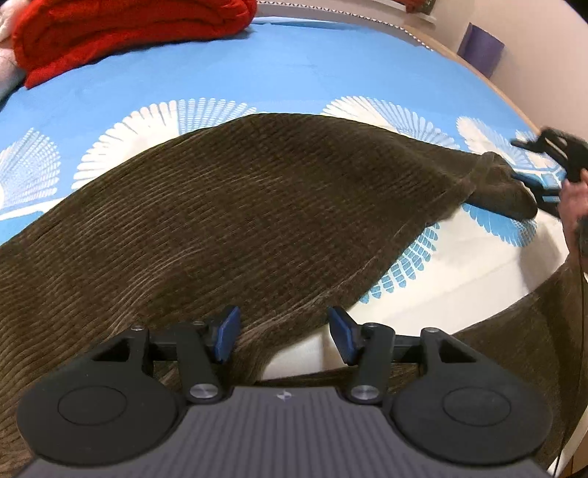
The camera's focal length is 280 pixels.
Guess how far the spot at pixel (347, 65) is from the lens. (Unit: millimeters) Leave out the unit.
469
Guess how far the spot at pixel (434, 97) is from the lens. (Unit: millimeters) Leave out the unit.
476
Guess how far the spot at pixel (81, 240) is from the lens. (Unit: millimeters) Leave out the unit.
179
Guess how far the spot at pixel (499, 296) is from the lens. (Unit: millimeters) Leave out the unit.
238
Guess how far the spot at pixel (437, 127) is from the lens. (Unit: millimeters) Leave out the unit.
397
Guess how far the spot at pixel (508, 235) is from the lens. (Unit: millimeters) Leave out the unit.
292
